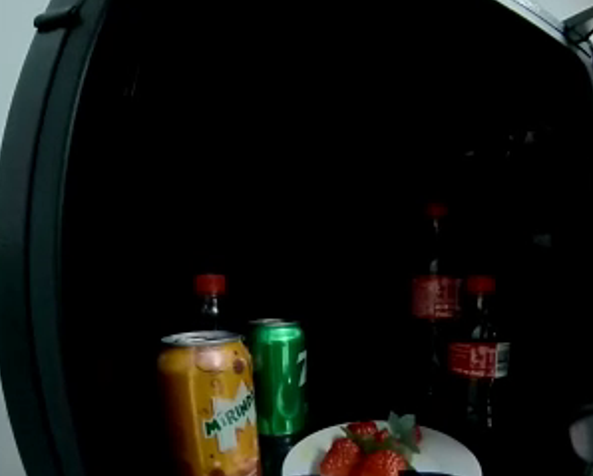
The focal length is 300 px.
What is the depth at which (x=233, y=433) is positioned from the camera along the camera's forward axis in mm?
158

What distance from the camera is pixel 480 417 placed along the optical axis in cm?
20.5

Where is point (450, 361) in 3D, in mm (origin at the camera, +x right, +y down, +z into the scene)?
(141, 109, 234)

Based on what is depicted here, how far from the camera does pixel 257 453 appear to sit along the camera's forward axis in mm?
169

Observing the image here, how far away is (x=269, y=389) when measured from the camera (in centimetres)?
24.2

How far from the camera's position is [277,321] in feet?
0.865

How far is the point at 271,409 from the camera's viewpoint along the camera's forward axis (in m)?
0.236

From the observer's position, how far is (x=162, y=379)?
158 mm

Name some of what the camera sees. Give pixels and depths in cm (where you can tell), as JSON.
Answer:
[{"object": "orange can", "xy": [207, 413], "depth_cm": 15.4}, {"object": "green can", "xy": [279, 377], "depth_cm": 24.4}, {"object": "plate", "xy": [436, 455]}]

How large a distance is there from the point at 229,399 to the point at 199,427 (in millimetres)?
24

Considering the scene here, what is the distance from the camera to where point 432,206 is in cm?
30.2

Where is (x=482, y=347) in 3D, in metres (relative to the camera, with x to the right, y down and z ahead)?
(0.161, 0.089, 0.215)
